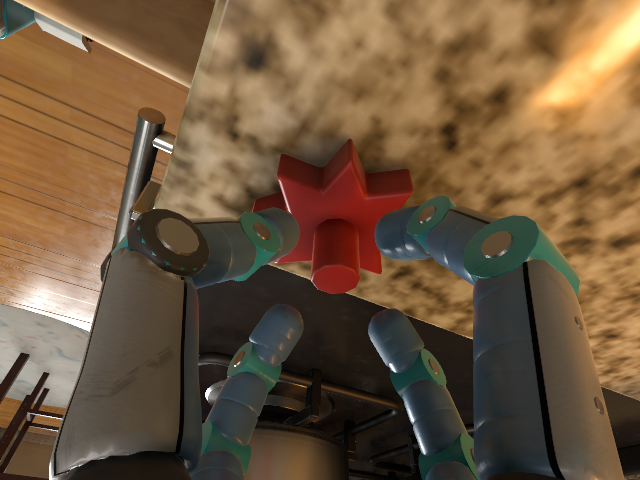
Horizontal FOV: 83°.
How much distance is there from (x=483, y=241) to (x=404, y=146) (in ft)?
0.240

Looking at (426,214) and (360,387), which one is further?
(360,387)

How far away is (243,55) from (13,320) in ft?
8.845

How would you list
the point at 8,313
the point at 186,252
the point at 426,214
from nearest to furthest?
1. the point at 186,252
2. the point at 426,214
3. the point at 8,313

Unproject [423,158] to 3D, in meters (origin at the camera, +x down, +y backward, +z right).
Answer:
(-0.031, -0.138, 0.039)

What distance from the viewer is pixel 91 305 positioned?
6.391 ft

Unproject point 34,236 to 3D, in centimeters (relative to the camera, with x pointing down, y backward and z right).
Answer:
(-1.5, -155.9, -122.8)

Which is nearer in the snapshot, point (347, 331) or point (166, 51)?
point (166, 51)

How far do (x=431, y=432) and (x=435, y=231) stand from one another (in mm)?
62

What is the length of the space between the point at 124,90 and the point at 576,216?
4.003 ft

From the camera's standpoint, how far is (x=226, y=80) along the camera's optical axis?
4.72 inches

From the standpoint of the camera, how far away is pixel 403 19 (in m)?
0.105

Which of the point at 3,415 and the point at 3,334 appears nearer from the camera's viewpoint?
the point at 3,334

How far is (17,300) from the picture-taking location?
194.3 centimetres

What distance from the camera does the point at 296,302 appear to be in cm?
25.3

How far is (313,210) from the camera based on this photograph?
0.139m

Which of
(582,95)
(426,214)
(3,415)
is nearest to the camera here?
(426,214)

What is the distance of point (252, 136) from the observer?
0.135 m

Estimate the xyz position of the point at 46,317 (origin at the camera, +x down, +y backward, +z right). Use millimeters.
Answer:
(439, -2056, -1551)

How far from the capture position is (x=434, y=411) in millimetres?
110

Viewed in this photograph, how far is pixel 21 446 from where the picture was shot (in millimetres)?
3763

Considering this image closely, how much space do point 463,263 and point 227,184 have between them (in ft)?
0.355

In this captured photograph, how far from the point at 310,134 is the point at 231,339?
0.214 m
